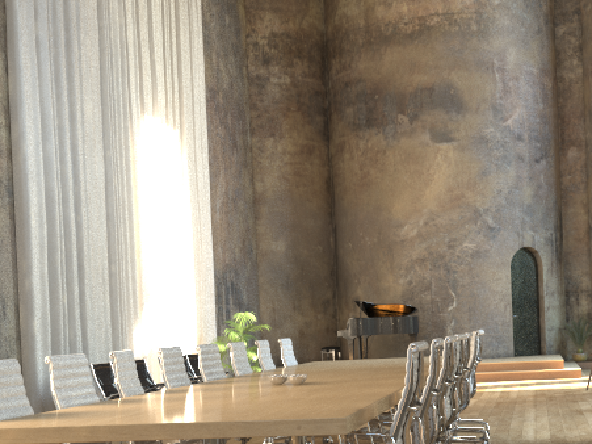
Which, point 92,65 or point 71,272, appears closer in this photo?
point 71,272

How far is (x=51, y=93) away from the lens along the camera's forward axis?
46.9 feet

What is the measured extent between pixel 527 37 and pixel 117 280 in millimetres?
12296

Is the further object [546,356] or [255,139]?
[255,139]

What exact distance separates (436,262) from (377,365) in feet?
46.5

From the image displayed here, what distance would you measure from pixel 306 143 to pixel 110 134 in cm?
1002

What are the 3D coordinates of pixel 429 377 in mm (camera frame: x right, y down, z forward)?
(652, 754, 5556)

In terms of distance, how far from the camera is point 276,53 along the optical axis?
25435mm

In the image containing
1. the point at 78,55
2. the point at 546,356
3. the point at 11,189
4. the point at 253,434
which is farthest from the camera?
the point at 546,356

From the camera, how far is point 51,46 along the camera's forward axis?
47.5 ft

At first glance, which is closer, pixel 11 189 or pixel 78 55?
pixel 11 189

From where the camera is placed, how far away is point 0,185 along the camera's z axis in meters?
13.1

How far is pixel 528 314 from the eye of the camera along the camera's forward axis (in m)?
24.2

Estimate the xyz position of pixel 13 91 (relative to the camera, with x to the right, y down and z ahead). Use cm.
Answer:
(-321, -146, 1350)

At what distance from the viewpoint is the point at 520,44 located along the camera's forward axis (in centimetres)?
2450

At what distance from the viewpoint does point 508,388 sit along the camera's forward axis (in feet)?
60.8

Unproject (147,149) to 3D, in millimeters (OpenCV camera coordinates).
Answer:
(-2210, -1064, 17564)

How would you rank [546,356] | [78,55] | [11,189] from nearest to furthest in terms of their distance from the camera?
1. [11,189]
2. [78,55]
3. [546,356]

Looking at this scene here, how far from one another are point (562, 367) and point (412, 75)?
274 inches

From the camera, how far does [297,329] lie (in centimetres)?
2497

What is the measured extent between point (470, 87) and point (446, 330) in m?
4.98

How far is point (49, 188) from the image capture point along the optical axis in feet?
45.8

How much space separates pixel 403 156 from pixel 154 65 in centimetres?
748
